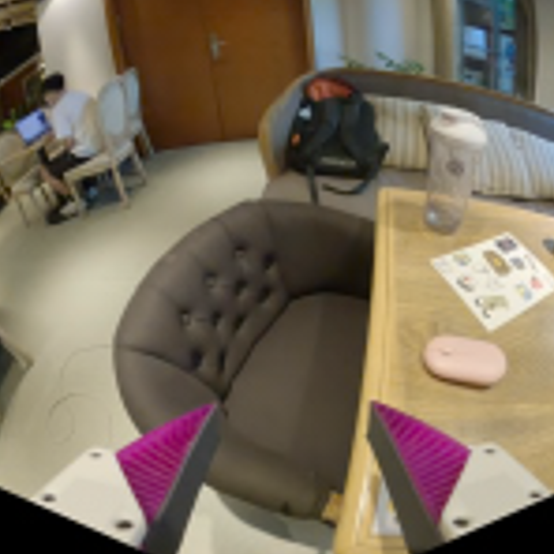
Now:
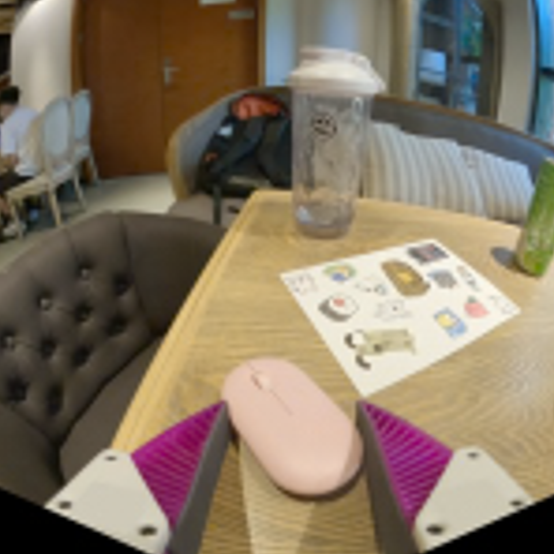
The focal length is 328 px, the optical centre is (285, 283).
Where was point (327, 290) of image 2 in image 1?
[457, 270]
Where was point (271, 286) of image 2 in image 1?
[427, 269]
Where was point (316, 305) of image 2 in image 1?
[454, 280]
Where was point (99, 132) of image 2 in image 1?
[149, 108]
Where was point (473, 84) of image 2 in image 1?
[509, 55]
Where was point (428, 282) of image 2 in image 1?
[510, 265]
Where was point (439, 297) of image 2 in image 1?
[517, 276]
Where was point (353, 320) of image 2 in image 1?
[476, 290]
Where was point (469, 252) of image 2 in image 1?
[530, 243]
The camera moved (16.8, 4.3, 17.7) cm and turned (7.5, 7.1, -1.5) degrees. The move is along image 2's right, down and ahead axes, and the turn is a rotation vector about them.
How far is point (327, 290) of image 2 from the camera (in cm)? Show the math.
In image 1: (457, 270)
Lens distortion: too large to triangulate
Depth ~ 30.7 cm
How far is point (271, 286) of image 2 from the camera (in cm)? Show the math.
In image 1: (427, 269)
Lens distortion: too large to triangulate
Depth ~ 31.1 cm
